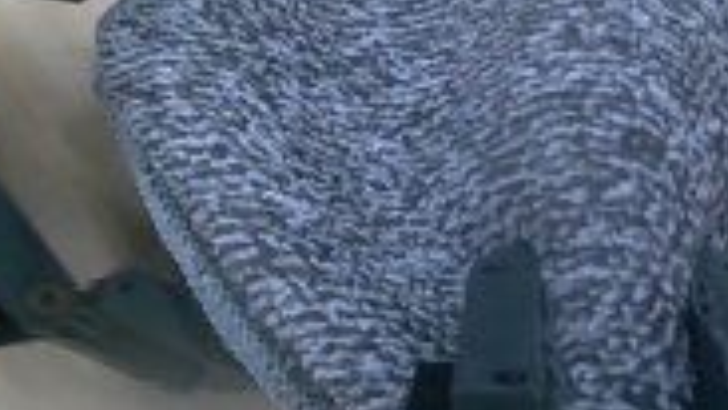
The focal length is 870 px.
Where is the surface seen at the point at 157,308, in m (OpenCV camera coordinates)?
(-0.034, 0.018, 0.155)

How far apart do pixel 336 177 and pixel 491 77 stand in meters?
0.022

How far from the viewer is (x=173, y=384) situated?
0.164 metres

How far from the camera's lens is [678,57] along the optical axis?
101 mm

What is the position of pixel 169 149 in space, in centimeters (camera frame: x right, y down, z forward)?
(-2.1, -0.6, 10.5)

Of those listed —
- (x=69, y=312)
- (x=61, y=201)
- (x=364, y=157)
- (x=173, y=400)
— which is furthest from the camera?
(x=61, y=201)

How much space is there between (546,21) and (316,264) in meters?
0.041

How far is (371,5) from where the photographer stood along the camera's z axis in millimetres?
118

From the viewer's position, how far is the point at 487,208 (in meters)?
0.097

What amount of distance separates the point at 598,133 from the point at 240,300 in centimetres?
4.3

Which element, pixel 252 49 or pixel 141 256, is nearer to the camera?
pixel 252 49

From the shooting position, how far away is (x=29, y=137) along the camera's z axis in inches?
8.73

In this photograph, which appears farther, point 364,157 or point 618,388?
point 364,157

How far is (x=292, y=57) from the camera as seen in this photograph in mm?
114

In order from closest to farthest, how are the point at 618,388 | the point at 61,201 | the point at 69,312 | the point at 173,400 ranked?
the point at 618,388 < the point at 69,312 < the point at 173,400 < the point at 61,201

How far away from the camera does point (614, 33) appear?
10.2 cm

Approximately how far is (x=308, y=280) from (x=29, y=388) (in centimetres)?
11.4

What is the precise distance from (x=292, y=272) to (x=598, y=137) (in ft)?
0.121

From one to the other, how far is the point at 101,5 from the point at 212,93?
0.474 ft

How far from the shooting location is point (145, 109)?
10.7 centimetres

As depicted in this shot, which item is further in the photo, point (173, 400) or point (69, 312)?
point (173, 400)

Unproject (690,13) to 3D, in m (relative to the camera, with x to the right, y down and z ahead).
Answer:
(0.041, -0.024, 0.105)

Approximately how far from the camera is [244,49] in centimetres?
11.3
